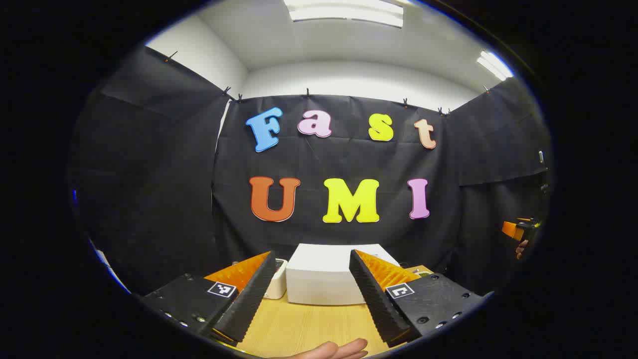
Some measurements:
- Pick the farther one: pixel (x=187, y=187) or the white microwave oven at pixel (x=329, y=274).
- Pixel (x=187, y=187).
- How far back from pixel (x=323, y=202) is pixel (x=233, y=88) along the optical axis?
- Roughly 46.7 cm.
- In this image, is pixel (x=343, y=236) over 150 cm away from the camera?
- No.
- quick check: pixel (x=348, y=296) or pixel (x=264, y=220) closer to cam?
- Pixel (x=348, y=296).
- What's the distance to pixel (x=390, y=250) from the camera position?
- Roughly 86.1 cm.
